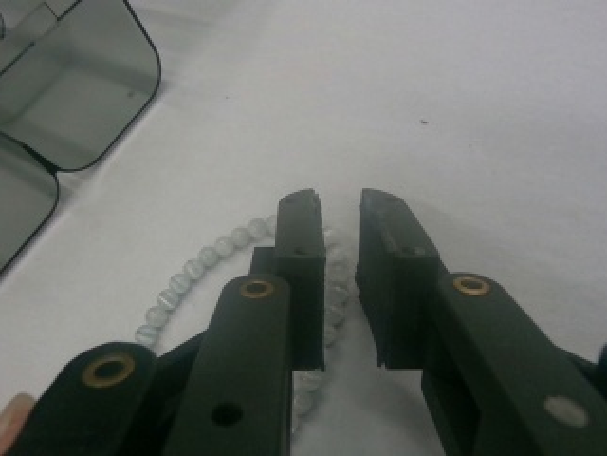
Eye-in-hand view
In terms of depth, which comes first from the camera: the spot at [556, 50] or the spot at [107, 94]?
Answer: spot at [556, 50]
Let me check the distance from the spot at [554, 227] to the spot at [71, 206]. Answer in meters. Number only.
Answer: 0.158
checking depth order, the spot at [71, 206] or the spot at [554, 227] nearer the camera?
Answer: spot at [554, 227]
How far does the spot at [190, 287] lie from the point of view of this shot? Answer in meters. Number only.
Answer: 0.123
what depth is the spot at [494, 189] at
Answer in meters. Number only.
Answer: 0.118
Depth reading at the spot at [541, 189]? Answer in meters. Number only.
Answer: 0.115
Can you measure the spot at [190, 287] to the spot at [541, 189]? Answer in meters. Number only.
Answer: 0.105
